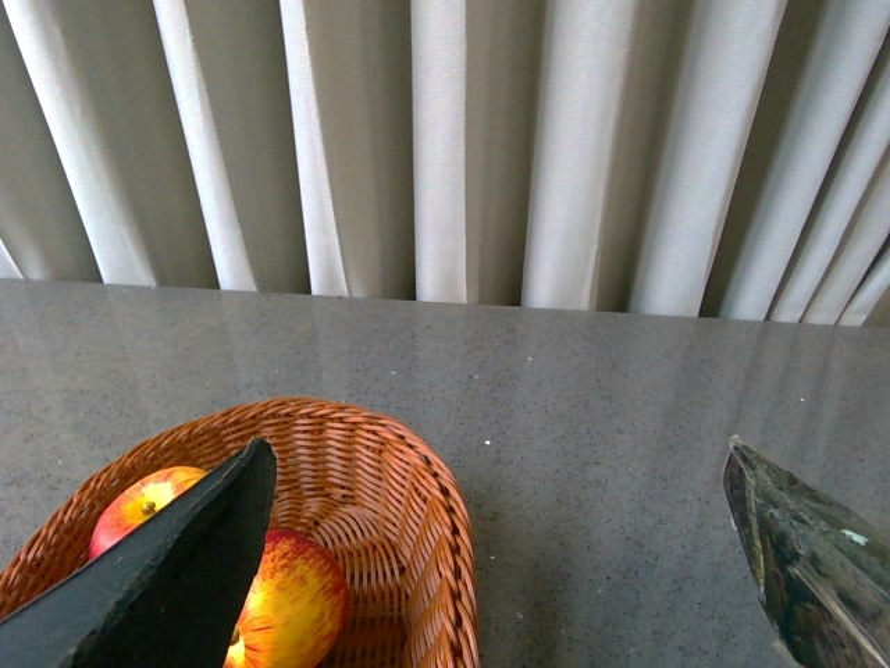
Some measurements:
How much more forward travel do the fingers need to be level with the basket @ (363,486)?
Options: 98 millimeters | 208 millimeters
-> 208 millimeters
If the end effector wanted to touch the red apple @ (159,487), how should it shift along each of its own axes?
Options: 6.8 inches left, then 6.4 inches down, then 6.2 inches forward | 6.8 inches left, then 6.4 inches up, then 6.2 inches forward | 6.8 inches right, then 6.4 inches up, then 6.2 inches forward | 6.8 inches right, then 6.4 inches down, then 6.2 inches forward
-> 6.8 inches left, then 6.4 inches down, then 6.2 inches forward
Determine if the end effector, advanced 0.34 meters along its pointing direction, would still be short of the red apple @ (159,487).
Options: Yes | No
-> No
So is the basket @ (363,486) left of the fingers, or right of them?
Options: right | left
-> left
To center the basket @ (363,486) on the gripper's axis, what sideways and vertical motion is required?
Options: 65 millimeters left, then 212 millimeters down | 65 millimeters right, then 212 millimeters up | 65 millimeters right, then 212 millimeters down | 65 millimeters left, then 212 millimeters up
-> 65 millimeters left, then 212 millimeters down
